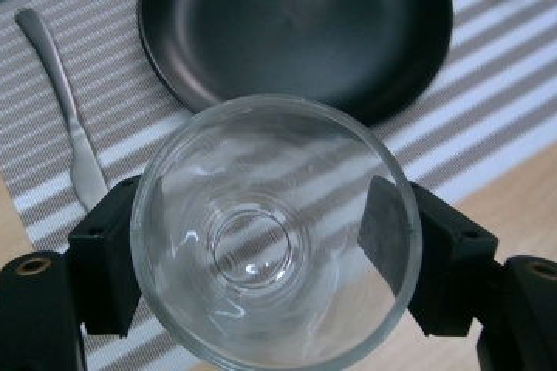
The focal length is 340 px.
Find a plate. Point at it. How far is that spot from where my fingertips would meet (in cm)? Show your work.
Where the fingertips would meet: pixel (264, 204), depth ≈ 11.2 cm
Plate: pixel (308, 47), depth ≈ 23.7 cm
Forward = object depth - fingertip depth = 23.7 - 11.2 = 12.5 cm
Right of the fingertips ≈ 4.4 cm
Down from the fingertips ≈ -10.4 cm
Distance = √(forward² + right² + down²) = √(12.5² + 4.4² + (-10.4)²) = 16.8 cm
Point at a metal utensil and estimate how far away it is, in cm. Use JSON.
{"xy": [68, 116], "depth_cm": 23.2}
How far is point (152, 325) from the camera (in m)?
0.204
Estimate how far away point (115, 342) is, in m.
0.202
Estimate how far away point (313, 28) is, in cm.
24.0
